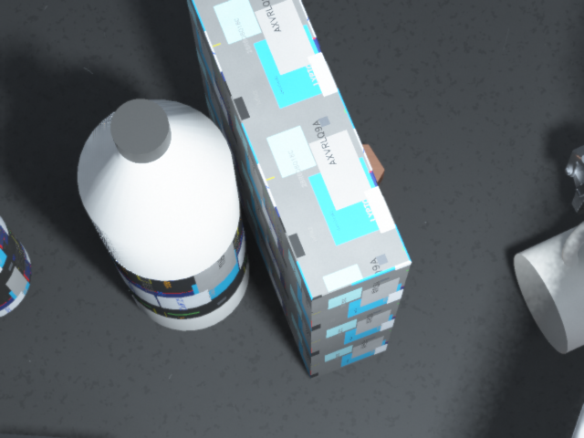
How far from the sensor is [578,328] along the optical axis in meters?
0.921

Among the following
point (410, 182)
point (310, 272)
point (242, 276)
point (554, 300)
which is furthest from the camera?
point (410, 182)

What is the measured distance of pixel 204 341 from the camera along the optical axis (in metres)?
1.013

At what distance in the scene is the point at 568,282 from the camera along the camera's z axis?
0.916 metres

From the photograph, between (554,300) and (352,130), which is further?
(554,300)

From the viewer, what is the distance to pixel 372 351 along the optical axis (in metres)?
0.991

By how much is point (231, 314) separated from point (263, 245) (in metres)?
0.070

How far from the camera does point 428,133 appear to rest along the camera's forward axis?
105.4cm

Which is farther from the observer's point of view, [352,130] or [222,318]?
[222,318]

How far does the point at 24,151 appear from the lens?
1.053m

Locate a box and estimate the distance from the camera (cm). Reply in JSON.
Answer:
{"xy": [302, 178], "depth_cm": 77.2}

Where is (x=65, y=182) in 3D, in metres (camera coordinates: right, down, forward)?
(-0.166, -0.026, 1.046)

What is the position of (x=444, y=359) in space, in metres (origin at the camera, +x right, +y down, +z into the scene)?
(0.108, 0.100, 1.008)

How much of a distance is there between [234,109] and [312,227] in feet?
0.276

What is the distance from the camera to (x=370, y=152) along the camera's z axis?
3.375ft

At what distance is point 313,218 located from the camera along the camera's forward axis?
0.766 metres

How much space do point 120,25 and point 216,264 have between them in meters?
0.282

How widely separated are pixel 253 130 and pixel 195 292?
0.165m
